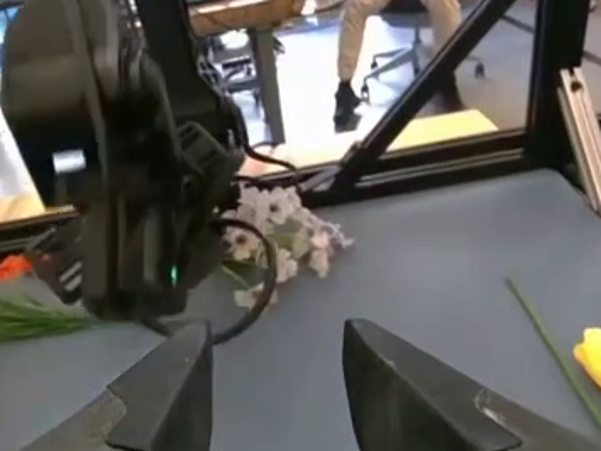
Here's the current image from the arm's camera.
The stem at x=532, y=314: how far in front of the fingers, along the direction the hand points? approximately 28.5 cm
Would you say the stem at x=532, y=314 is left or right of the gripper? right
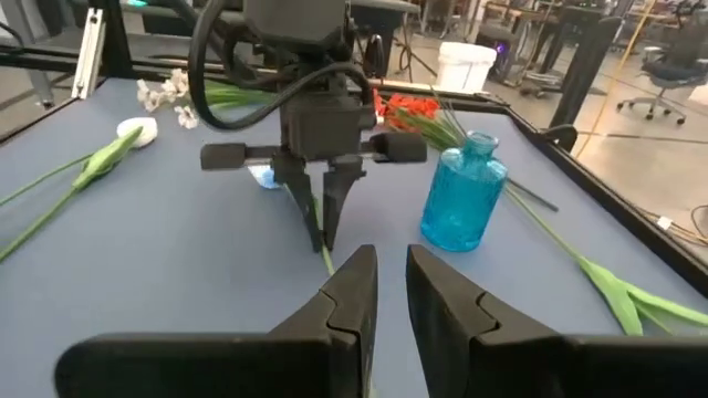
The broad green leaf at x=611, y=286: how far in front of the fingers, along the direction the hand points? approximately 17.8 cm
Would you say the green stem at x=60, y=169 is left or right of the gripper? left
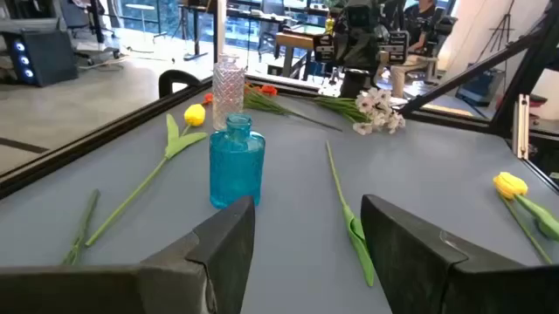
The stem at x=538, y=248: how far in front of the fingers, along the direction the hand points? approximately 19.2 cm
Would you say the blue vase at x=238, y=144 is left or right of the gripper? left
